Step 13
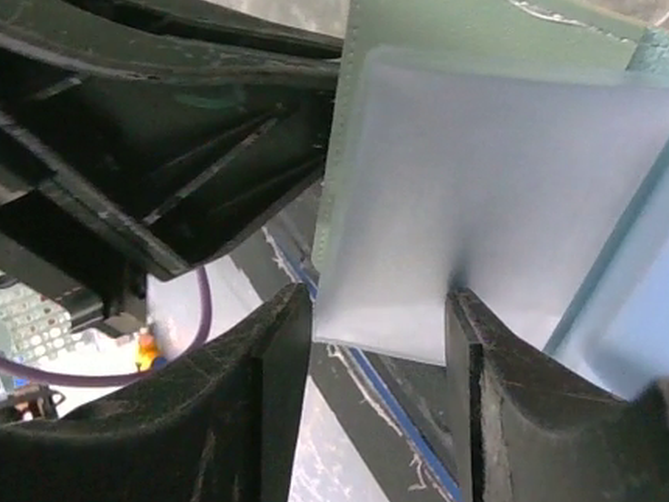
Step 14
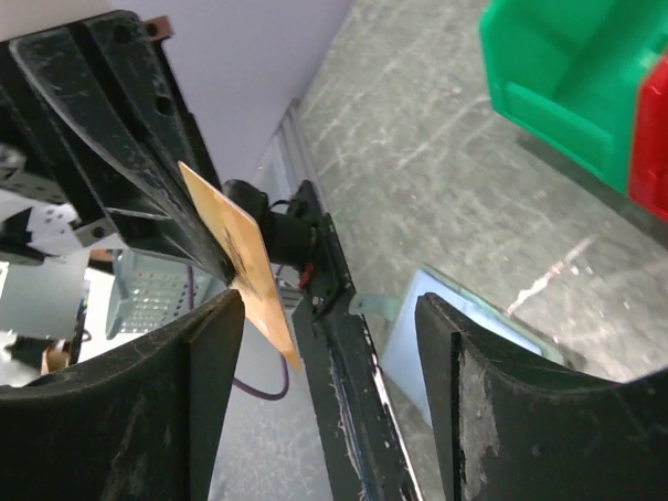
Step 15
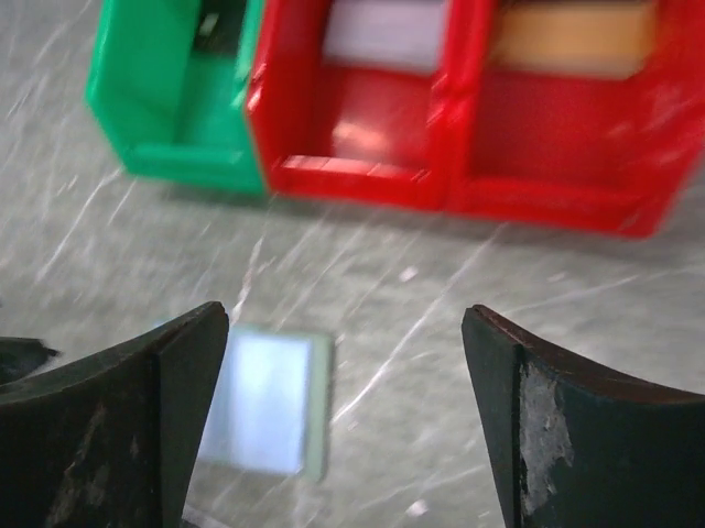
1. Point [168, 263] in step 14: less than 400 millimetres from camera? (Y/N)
N
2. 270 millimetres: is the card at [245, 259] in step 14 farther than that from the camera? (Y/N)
N
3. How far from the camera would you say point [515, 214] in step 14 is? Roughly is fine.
About 305 millimetres
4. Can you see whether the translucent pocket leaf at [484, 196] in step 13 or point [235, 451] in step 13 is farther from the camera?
The translucent pocket leaf at [484, 196] in step 13
